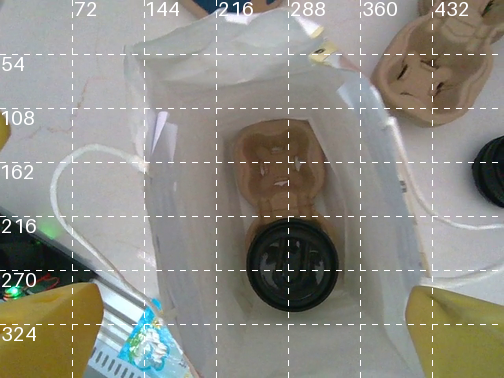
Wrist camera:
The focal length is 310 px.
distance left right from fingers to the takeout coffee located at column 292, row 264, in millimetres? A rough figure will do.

35 right

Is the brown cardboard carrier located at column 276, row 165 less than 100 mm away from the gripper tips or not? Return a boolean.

false

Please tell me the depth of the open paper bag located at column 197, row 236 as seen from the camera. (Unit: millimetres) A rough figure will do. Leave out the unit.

227

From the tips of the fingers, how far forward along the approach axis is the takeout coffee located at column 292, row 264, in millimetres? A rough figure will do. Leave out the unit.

157

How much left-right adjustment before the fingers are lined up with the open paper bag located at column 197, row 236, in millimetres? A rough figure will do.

41 left

